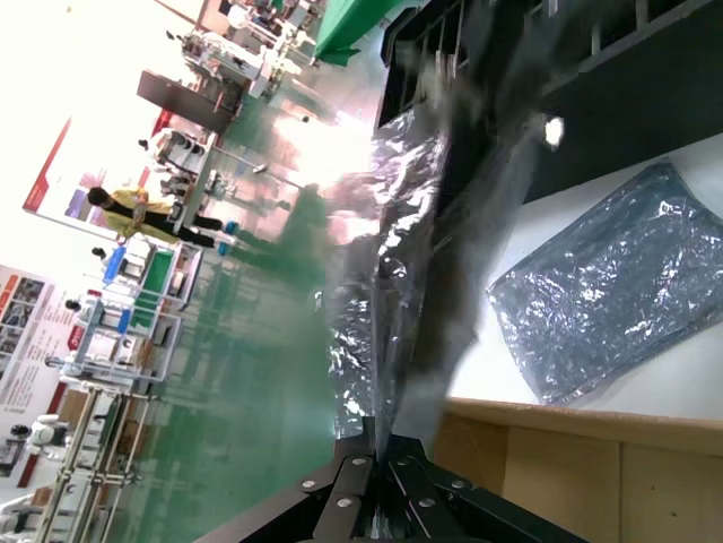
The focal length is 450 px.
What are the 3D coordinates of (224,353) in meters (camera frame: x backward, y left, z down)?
(-4.217, 1.279, 0.800)

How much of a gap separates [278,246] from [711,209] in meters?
3.679

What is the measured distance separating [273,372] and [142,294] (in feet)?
12.153

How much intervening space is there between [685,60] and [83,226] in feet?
24.373

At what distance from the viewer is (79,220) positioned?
6393 mm

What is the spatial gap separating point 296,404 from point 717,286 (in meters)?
2.524

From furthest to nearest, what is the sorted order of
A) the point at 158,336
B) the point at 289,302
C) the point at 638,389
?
1. the point at 158,336
2. the point at 289,302
3. the point at 638,389

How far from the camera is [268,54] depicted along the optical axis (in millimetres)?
5972

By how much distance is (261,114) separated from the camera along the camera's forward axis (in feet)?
20.138

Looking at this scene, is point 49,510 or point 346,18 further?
point 49,510

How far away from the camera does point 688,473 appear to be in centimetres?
33.9

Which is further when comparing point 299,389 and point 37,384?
point 37,384

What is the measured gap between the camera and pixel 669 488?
0.346 meters

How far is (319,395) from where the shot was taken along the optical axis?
2.460 meters

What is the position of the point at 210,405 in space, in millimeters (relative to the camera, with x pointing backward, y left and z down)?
(-4013, 1343, 1236)

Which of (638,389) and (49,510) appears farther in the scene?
(49,510)

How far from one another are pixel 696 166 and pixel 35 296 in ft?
24.333

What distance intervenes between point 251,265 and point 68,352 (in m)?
3.654

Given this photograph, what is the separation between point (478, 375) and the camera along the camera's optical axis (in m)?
0.542

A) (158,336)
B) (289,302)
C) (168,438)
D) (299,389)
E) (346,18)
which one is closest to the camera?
(346,18)

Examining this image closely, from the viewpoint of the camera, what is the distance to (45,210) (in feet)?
20.415

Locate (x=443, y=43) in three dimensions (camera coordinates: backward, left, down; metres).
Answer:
(-0.635, -0.122, -0.325)

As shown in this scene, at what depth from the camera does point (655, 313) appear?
390 millimetres
